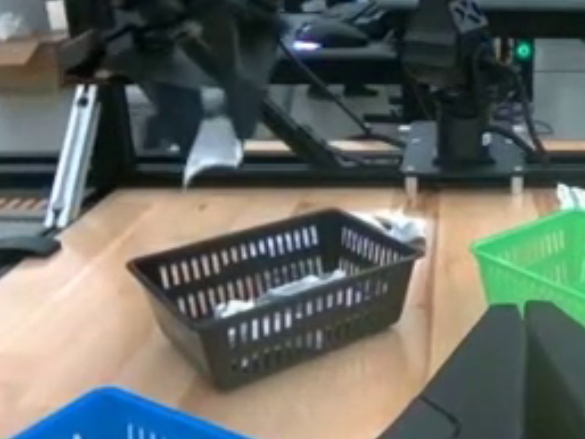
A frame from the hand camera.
Query: Is the point at 244,51 more than 60 centimeters from where the picture was taken? Reply YES or NO.
Result: NO
Query: i need the depth for the point at 310,310
I need it in centimeters.
Result: 45.1 centimeters or so.
Query: What distance is there between the point at 244,51 and the point at 322,60, in centimeters?
Result: They're about 86.9 centimeters apart.
Query: Could you estimate how far the point at 322,60 is from the camera, in centimeters?
Result: 129.6 centimeters.
Query: The point at 344,437 closer than 20 centimeters to the lens? Reply YES or NO.
Result: NO
